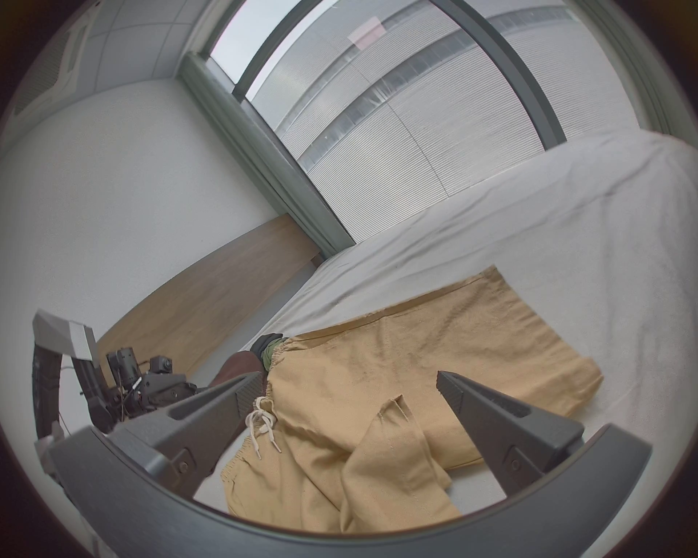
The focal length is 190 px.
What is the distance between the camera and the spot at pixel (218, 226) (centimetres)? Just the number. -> 101.2
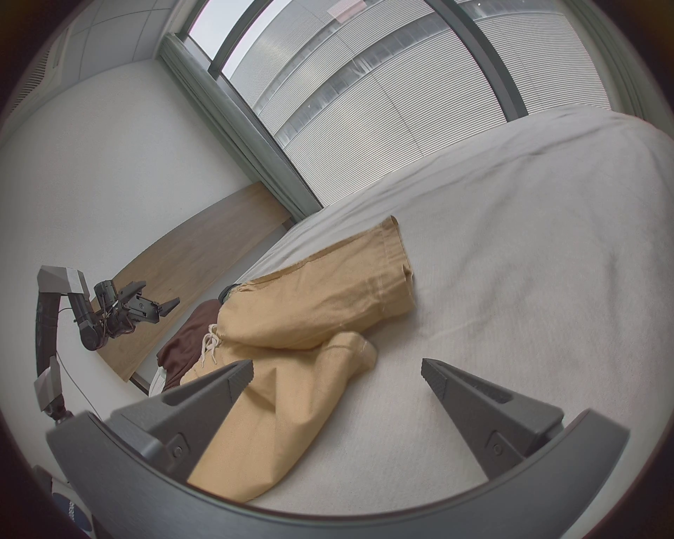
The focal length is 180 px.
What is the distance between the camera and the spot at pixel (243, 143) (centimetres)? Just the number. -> 107.7
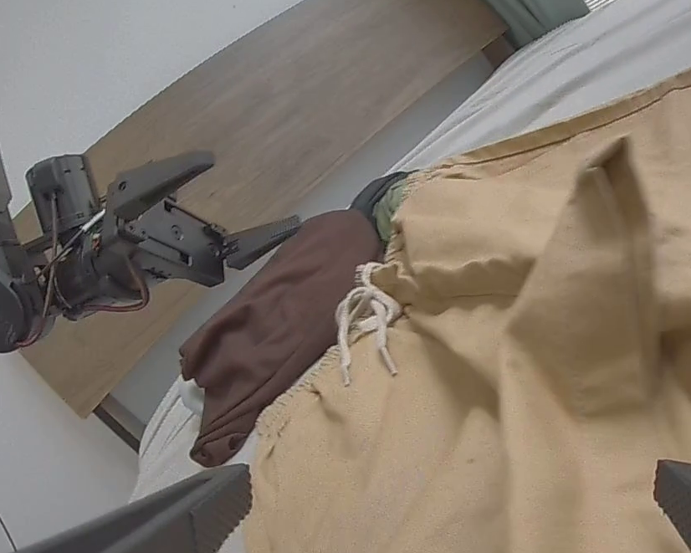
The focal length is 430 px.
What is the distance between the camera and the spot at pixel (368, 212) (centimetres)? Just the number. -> 53.5
